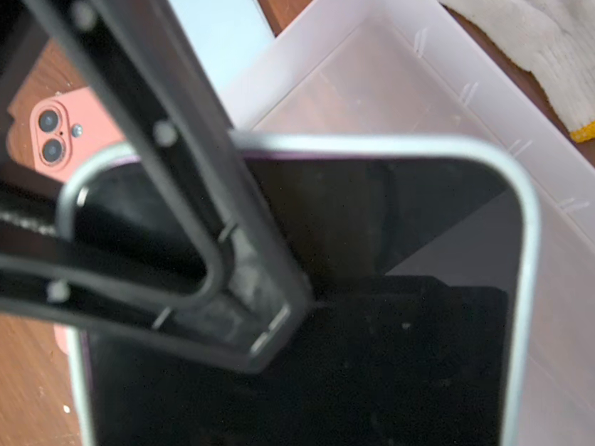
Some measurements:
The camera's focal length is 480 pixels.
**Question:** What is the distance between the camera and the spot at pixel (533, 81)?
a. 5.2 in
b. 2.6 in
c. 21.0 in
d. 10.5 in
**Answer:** d

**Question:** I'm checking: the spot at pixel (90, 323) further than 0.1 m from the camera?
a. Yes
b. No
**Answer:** b

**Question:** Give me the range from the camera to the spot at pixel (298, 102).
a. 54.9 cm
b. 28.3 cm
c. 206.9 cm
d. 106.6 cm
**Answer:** b

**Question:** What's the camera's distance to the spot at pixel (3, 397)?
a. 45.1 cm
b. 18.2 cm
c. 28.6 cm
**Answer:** c

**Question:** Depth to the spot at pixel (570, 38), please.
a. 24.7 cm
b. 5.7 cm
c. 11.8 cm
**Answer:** a

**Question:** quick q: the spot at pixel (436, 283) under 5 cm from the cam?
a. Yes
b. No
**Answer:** b

